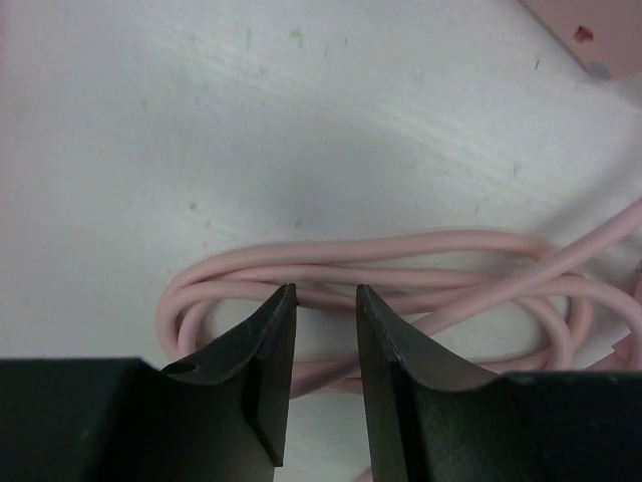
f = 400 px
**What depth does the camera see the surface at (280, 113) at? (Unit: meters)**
0.149 m.

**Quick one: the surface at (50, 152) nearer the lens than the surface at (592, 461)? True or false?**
False.

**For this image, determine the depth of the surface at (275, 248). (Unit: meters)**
0.157 m.

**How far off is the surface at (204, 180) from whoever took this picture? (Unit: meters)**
0.158 m.

